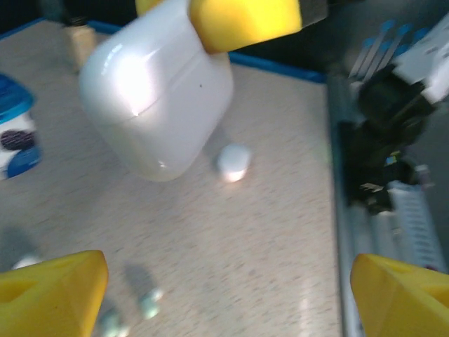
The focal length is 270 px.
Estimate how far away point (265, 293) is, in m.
0.29
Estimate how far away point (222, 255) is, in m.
0.31
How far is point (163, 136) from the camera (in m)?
0.07
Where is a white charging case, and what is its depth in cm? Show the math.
Position in the image: (156, 95)
Endpoints: (119, 31), (202, 147)
Size in pixels = √((202 − 119)² + (147 − 31)²) = 143 px
Physical size ≈ 3.9 cm
Depth = focal length × physical size / size in pixels = 270 × 3.9 / 143 = 7.4 cm
